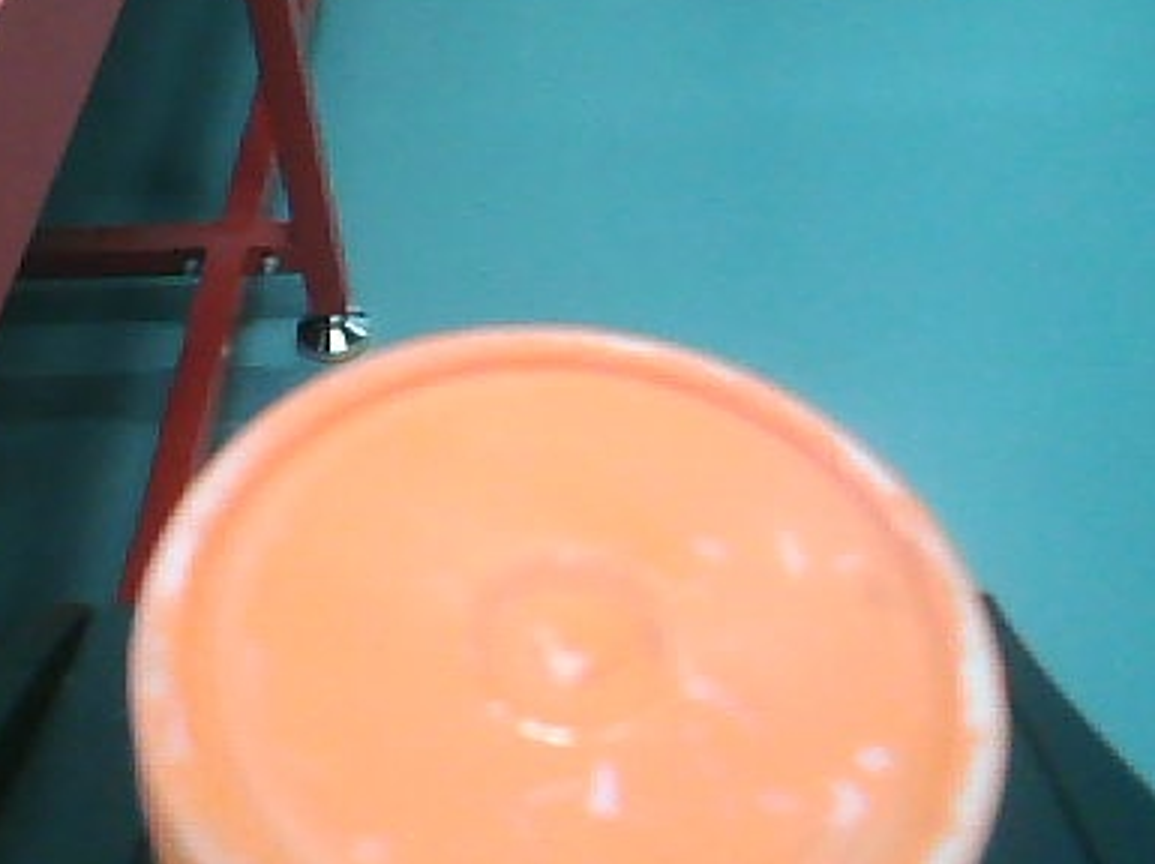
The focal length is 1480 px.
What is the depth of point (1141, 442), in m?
1.425
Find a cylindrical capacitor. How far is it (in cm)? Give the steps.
Pixel: (565, 670)
Opposite edges: (130, 693), (1003, 693)
Size in the image = 1003 - 130 = 873 px
Actual size: about 5.1 cm
Depth = focal length * actual size / size in the image = 1480 * 5.1 / 873 = 8.6 cm
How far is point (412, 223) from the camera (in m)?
1.753
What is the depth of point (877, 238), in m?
1.655
